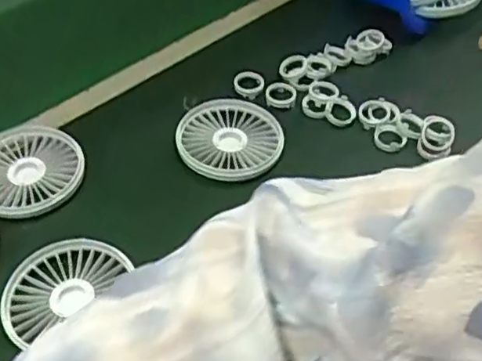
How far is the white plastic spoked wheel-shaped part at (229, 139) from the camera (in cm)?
52.7
